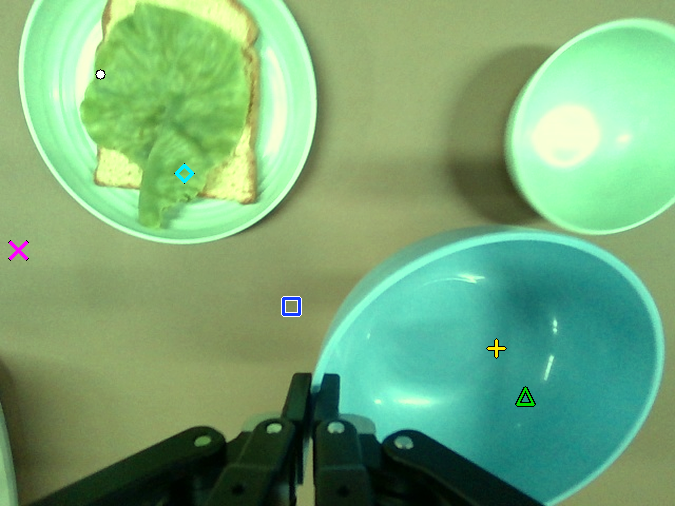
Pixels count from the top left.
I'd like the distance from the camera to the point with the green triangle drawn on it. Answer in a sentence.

Measured from the camera, the point with the green triangle drawn on it is 189 mm away.

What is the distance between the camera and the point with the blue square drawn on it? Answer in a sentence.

Looking through the camera, the point with the blue square drawn on it is about 348 mm away.

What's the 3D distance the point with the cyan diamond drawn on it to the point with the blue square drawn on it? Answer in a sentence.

From the point with the cyan diamond drawn on it to the point with the blue square drawn on it it is 137 mm.

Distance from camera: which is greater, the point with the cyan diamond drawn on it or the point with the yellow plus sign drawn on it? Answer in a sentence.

Between the point with the cyan diamond drawn on it and the point with the yellow plus sign drawn on it, the one lying at greater depth is the point with the cyan diamond drawn on it.

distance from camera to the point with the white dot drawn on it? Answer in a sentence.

The point with the white dot drawn on it is at a depth of 273 mm.

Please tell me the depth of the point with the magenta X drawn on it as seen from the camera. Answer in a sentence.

The point with the magenta X drawn on it sits 327 mm from the camera.

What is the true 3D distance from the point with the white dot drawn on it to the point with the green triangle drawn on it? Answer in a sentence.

The point with the white dot drawn on it and the point with the green triangle drawn on it sit about 322 mm from each other.

